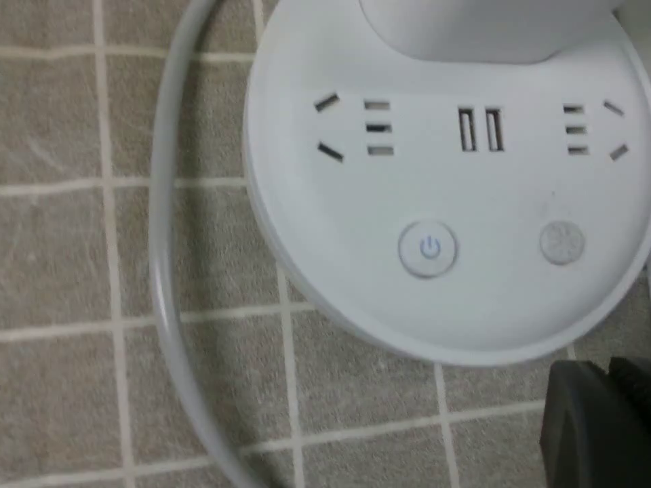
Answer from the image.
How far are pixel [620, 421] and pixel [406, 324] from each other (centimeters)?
8.8 centimeters
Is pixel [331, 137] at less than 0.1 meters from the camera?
no
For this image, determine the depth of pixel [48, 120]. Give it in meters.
Looks like 0.202 meters.
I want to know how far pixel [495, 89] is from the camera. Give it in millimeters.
It's 196 millimeters away.
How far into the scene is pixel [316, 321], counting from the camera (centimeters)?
Approximately 20.5 centimeters.
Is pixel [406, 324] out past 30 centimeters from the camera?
no
